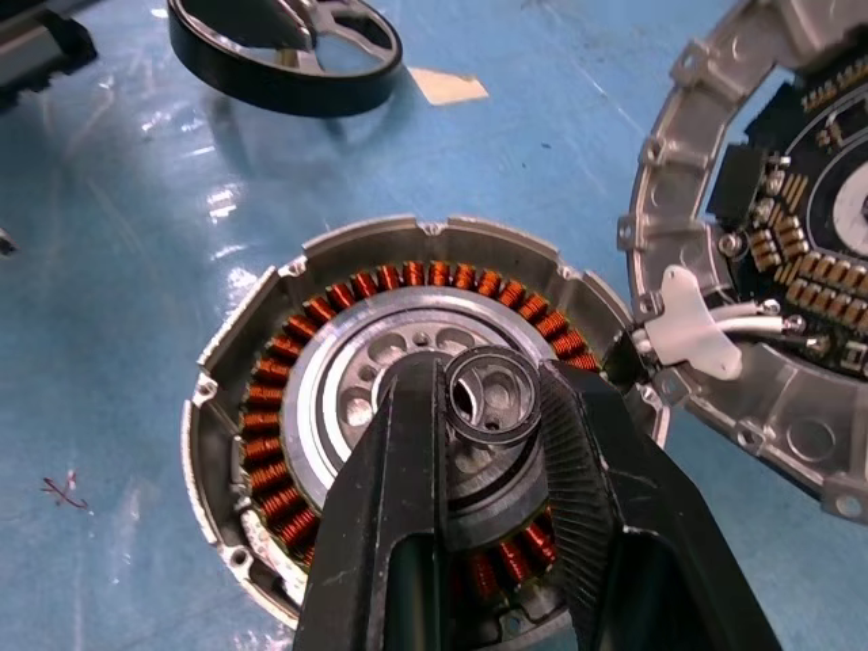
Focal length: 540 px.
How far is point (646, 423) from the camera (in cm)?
11.2
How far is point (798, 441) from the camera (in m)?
0.09
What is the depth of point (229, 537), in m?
0.11
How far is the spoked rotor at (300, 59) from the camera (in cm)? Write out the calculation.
Real size ≈ 7.8 cm
Opposite edges: (179, 59), (400, 59)
Size in the image = 400 − 179 = 221 px
Distance = focal length × real size / size in the image = 540 × 7.8 / 221 = 19.1 cm
